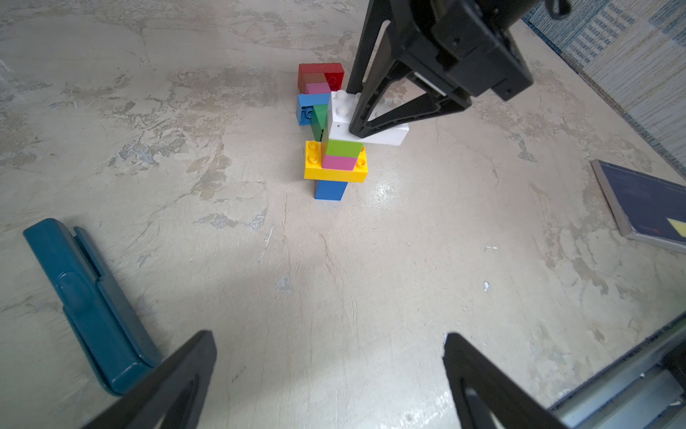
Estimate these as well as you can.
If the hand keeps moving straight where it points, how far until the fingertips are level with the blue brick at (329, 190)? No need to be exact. 7in or so.
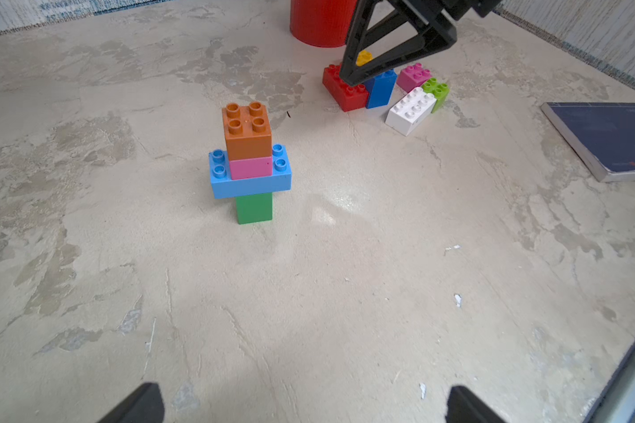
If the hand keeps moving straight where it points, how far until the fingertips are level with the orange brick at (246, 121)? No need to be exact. 6in or so.
